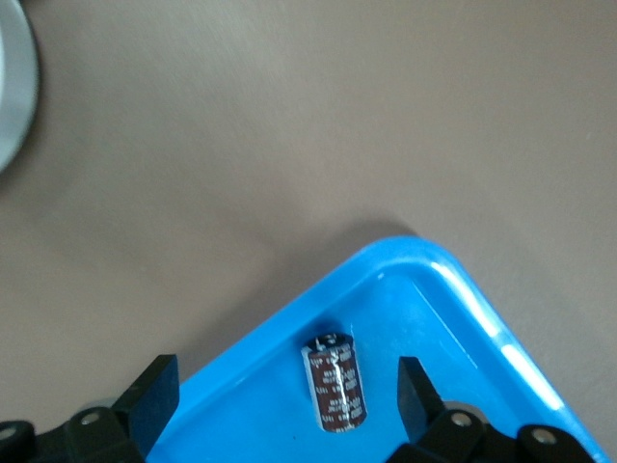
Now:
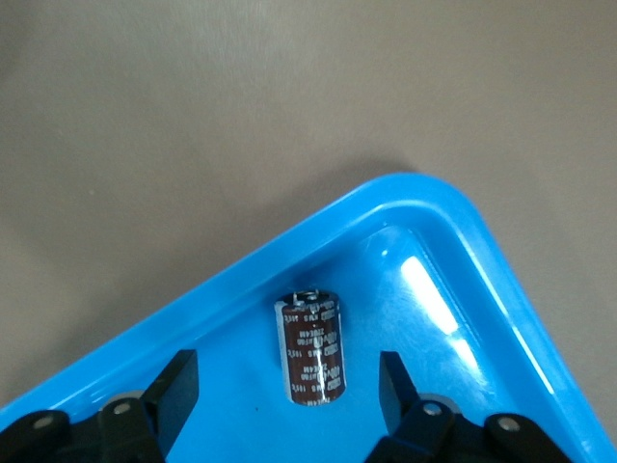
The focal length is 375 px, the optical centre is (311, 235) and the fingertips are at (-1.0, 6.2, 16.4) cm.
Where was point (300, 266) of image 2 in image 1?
[319, 319]
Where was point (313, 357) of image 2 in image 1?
[337, 392]
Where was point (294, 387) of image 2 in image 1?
[324, 418]
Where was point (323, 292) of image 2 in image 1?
[340, 336]
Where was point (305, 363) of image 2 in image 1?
[330, 397]
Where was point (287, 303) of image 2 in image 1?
[312, 349]
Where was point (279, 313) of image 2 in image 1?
[305, 357]
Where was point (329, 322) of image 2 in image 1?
[347, 362]
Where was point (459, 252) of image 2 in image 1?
[449, 295]
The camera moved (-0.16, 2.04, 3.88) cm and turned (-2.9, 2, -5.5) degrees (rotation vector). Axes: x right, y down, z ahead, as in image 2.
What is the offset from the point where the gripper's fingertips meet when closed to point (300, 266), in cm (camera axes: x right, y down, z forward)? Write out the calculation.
Same point in image 1: (319, 319)
Lens distortion: small
With the camera's turn undone = (319, 319) rotated by (2.9, -2, 5.5) degrees = (299, 299)
Disparity in y = 299 - 266 = 33 px
Pixels from centre = 299 - 235 = 64 px
Depth = (focal length · move down - pixels from centre · move ahead) / disparity = (375 · 2.04 - 64 · 3.88) / 33 = (765 - 248.32) / 33 = 516.68 / 33 = 15.7 cm
Right of the camera = (x - centre x) · depth / focal length = (300 - 311) · 15.7 / 375 = -0.5 cm
Down from the camera = (y - centre y) · depth / focal length = (266 - 235) · 15.7 / 375 = 1.3 cm
Offset = (right, down, depth) - fingertips = (-0.5, 1.3, 15.7) - (-1.0, 6.2, 16.4) = (0.5, -4.9, -0.7) cm
Would the fingertips close on that exact spot? no
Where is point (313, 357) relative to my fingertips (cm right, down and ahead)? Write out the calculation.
Same point in image 1: (337, 392)
Lens distortion: small
With the camera's turn undone = (337, 392) rotated by (2.9, -2, 5.5) degrees = (310, 371)
Disparity in y = 371 - 357 = 14 px
Pixels from centre = 371 - 235 = 136 px
Depth = (focal length · move down - pixels from centre · move ahead) / disparity = (375 · 2.04 - 136 · 3.88) / 14 = (765 - 527.68) / 14 = 237.32 / 14 = 17.0 cm
Right of the camera = (x - centre x) · depth / focal length = (313 - 311) · 17.0 / 375 = 0.1 cm
Down from the camera = (y - centre y) · depth / focal length = (357 - 235) · 17.0 / 375 = 5.5 cm
Offset = (right, down, depth) - fingertips = (0.1, 5.5, 17.0) - (-1.0, 6.2, 16.4) = (1.1, -0.7, 0.6) cm
Would the fingertips close on that exact spot? maybe
